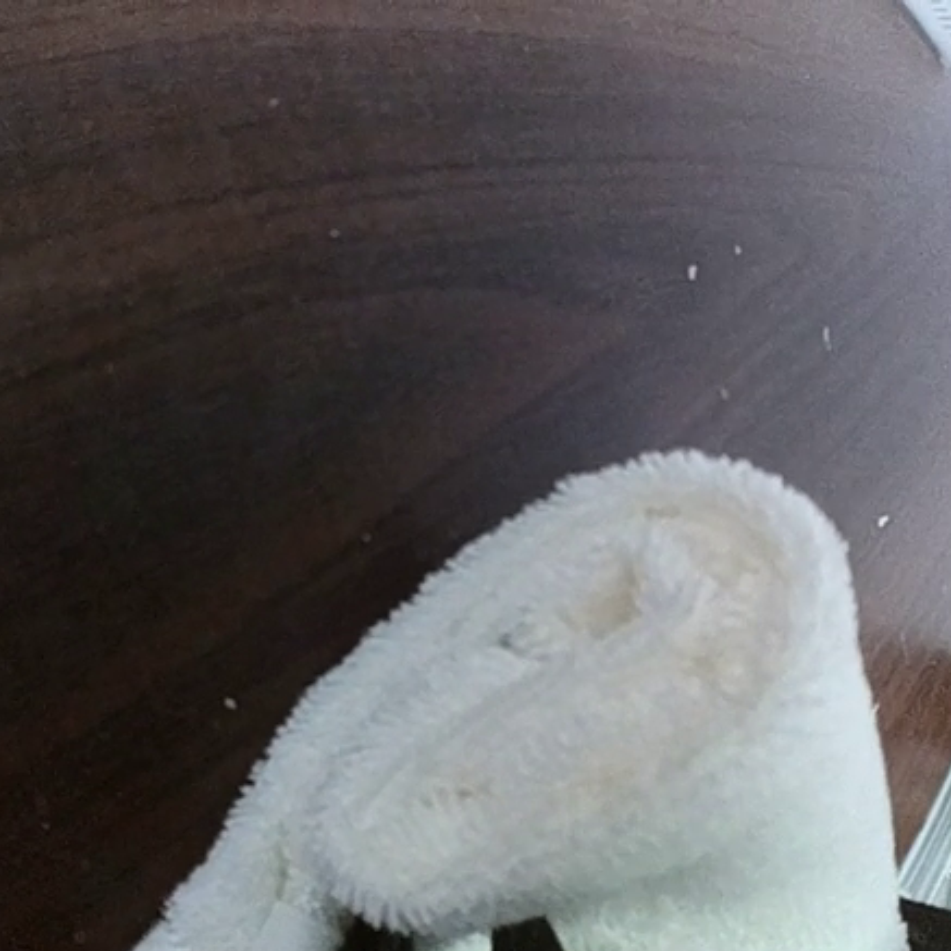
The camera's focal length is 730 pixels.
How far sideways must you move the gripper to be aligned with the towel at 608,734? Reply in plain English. The side offset from the fingertips to the towel at 608,734 works out to 16 mm to the right.
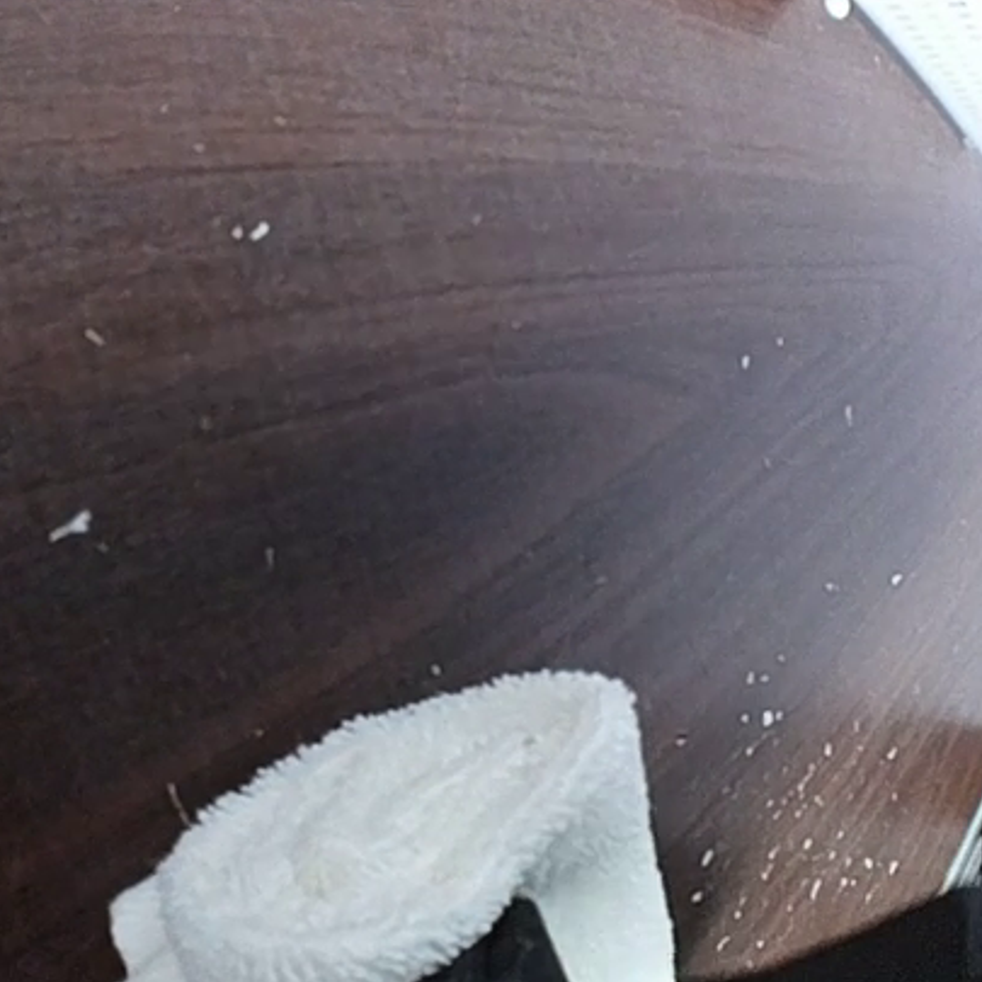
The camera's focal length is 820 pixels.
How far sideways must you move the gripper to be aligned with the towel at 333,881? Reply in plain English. The side offset from the fingertips to the towel at 333,881 works out to 17 mm to the left.
